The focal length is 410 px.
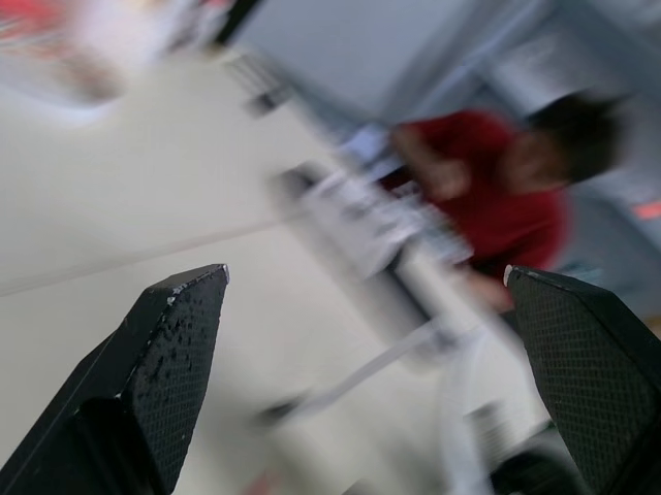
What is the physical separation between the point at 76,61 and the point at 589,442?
1.081 ft

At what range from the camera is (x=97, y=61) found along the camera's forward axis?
0.283 m

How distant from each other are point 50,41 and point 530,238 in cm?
89.9

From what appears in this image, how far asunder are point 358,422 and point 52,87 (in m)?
0.270

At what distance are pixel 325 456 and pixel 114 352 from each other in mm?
171

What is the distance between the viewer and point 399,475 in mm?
232

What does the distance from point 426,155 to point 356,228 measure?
2.109 feet

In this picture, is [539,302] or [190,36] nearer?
[539,302]

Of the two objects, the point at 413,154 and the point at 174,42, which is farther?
the point at 413,154

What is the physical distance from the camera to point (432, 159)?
0.964 metres

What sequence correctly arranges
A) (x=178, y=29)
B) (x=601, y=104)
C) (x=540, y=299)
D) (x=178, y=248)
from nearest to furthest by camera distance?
(x=540, y=299), (x=178, y=248), (x=178, y=29), (x=601, y=104)

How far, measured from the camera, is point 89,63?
0.273m

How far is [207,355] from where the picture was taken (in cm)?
8.6

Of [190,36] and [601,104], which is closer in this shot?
[190,36]

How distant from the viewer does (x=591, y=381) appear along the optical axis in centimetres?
7.0

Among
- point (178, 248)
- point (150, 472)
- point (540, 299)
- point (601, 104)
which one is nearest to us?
point (150, 472)

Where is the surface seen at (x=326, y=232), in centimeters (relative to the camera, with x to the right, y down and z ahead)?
(-0.5, -1.4, 39.3)

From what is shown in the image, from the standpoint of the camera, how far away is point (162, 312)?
6.7 centimetres

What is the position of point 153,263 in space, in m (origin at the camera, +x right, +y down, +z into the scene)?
(-0.093, 0.009, 0.209)

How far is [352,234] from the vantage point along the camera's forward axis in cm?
39.0

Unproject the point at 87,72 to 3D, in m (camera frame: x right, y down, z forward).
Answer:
(-0.163, -0.116, 0.265)

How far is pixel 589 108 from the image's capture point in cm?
82.9

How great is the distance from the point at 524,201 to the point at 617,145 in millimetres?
205
